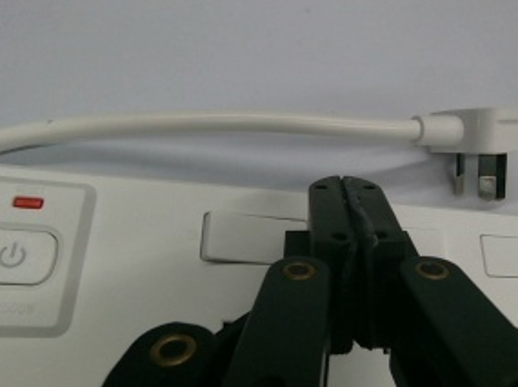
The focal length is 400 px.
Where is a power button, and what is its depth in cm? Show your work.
Location: (13, 255)
Edge pixels: (12, 229), (12, 284)
Apparent size = 284 - 229 = 55 px
Physical size ≈ 1.3 cm
Distance = focal length × physical size / apparent size = 400 × 1.3 / 55 = 9.5 cm
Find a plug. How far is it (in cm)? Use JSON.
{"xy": [502, 129], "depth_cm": 13.6}
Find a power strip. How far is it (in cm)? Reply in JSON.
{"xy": [80, 258], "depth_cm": 9.9}
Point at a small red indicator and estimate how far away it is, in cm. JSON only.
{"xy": [31, 202], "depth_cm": 9.9}
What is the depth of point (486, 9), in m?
0.210
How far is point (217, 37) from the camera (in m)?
0.164
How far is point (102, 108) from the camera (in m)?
0.142
